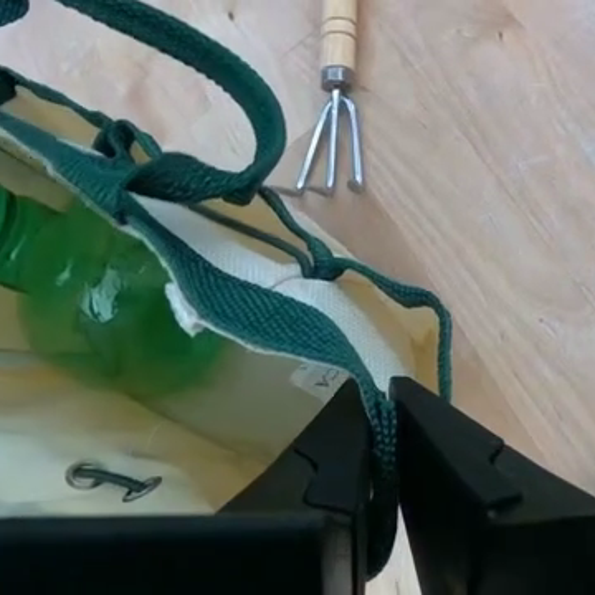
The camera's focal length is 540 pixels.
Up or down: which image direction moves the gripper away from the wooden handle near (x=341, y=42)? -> down
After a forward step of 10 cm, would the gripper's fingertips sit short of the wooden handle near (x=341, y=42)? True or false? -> true
